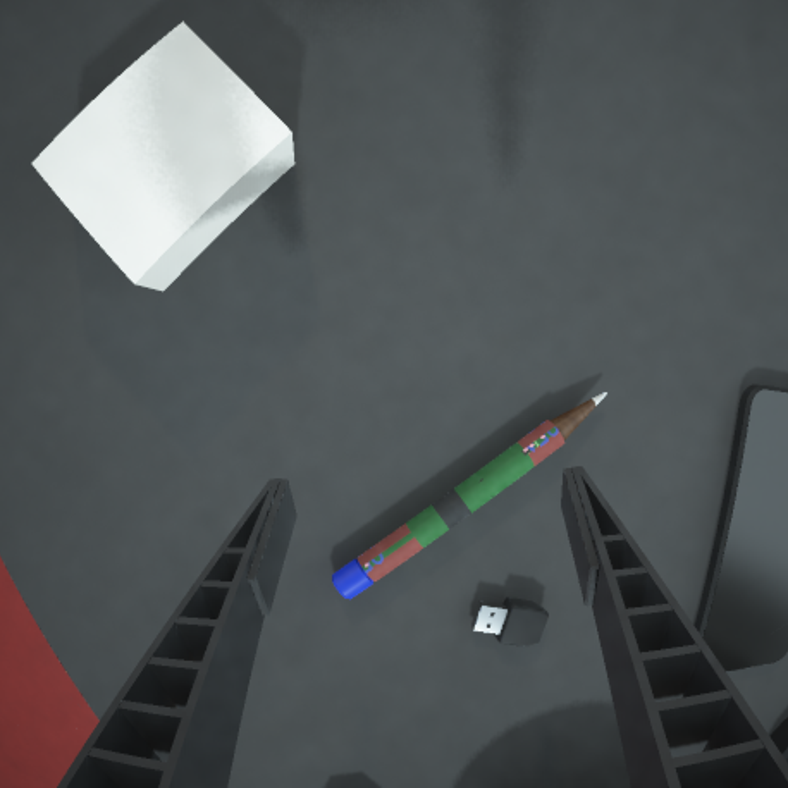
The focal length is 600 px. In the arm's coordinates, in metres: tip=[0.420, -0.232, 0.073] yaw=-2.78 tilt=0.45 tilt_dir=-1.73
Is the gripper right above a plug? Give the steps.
Plug: pixel (511, 621)
Spot straight below the gripper: (388, 440)
Gap right in the picture: about 0.043 m
Gap up in the picture: about -0.079 m
Picture right, in the arm's axes = (cos(yaw), sin(yaw)) = (cos(-2.78), sin(-2.78)) = (-0.935, -0.354)
Picture up, in the arm's axes = (-sin(yaw), cos(yaw)) = (0.354, -0.935)
Move = gap right * picture right + gap up * picture up = 0.043 * (-0.935, -0.354) + (-0.079) * (0.354, -0.935) = (-0.068, 0.059) m
Goal = tip + move = (0.420, -0.232) + (-0.068, 0.059) = (0.352, -0.173) m
Distance to move = sqrt((-0.068)^2 + 0.059^2) = 0.090 m
Lined up (within 0.02 m)? 0.090 >= 0.02, so no
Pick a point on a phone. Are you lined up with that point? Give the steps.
Phone: pixel (768, 523)
Spot straight below the gripper: (388, 440)
Gap right in the picture: about 0.179 m
Gap up in the picture: about -0.061 m
Picture right, in the arm's axes = (cos(yaw), sin(yaw)) = (cos(-2.78), sin(-2.78)) = (-0.935, -0.354)
Picture up, in the arm's axes = (-sin(yaw), cos(yaw)) = (0.354, -0.935)
Move = gap right * picture right + gap up * picture up = 0.179 * (-0.935, -0.354) + (-0.061) * (0.354, -0.935) = (-0.189, -0.006) m
Goal = tip + move = (0.420, -0.232) + (-0.189, -0.006) = (0.231, -0.238) m
Distance to move = sqrt((-0.189)^2 + (-0.006)^2) = 0.189 m
Lined up (within 0.02 m)? 0.189 >= 0.02, so no
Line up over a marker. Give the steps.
Marker: pixel (460, 501)
Spot straight below the gripper: (388, 440)
Gap right in the picture: about 0.023 m
Gap up in the picture: about -0.023 m
Picture right, in the arm's axes = (cos(yaw), sin(yaw)) = (cos(-2.78), sin(-2.78)) = (-0.935, -0.354)
Picture up, in the arm's axes = (-sin(yaw), cos(yaw)) = (0.354, -0.935)
Move = gap right * picture right + gap up * picture up = 0.023 * (-0.935, -0.354) + (-0.023) * (0.354, -0.935) = (-0.030, 0.013) m
Goal = tip + move = (0.420, -0.232) + (-0.030, 0.013) = (0.390, -0.219) m
Distance to move = sqrt((-0.030)^2 + 0.013^2) = 0.033 m
Lined up before moving (within 0.02 m)? 0.033 >= 0.02, so no
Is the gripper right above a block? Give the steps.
Block: pixel (167, 159)
Spot straight below the gripper: (388, 440)
Gap right in the picture: about -0.070 m
Gap up in the picture: about 0.100 m
Picture right, in the arm's axes = (cos(yaw), sin(yaw)) = (cos(-2.78), sin(-2.78)) = (-0.935, -0.354)
Picture up, in the arm's axes = (-sin(yaw), cos(yaw)) = (0.354, -0.935)
Move = gap right * picture right + gap up * picture up = -0.070 * (-0.935, -0.354) + 0.100 * (0.354, -0.935) = (0.101, -0.069) m
Goal = tip + move = (0.420, -0.232) + (0.101, -0.069) = (0.521, -0.301) m
Distance to move = sqrt(0.101^2 + (-0.069)^2) = 0.122 m
Lined up (within 0.02 m)? 0.122 >= 0.02, so no
